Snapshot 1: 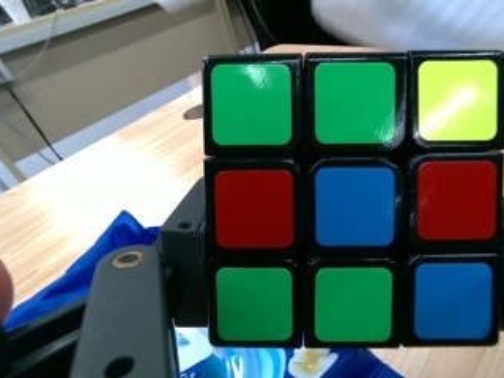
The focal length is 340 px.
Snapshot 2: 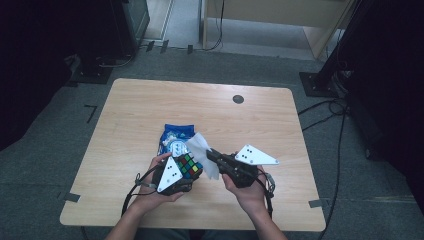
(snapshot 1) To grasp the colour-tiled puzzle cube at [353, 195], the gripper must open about 0.06 m.
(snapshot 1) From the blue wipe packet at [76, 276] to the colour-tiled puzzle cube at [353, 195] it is 0.21 m.
